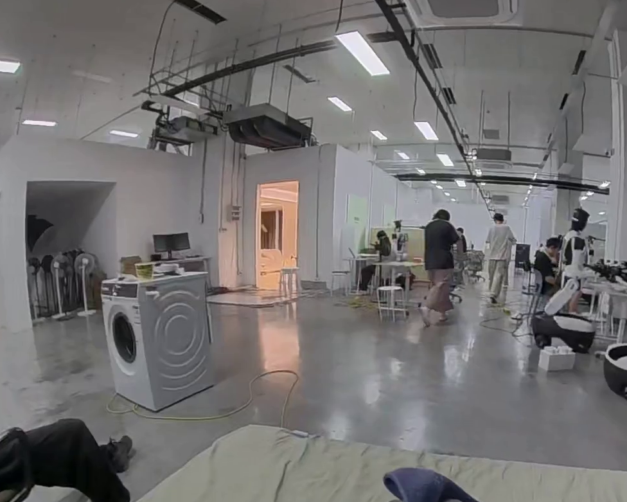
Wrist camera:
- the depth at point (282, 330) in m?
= 4.55
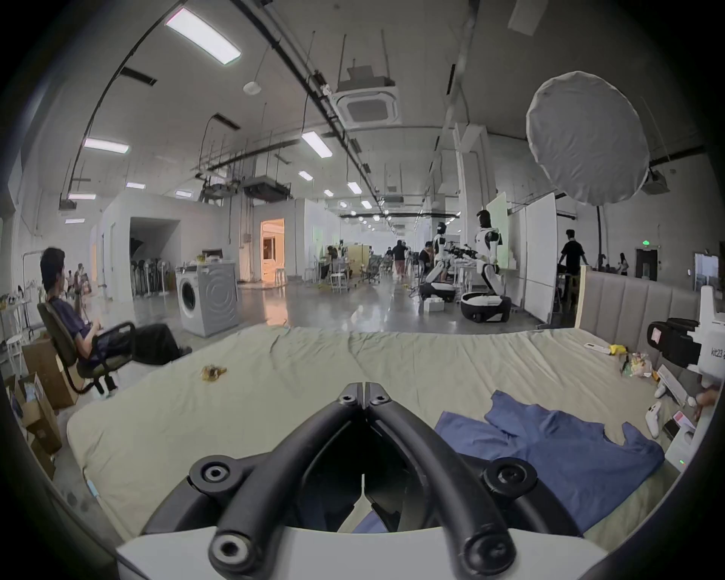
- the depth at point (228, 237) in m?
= 6.55
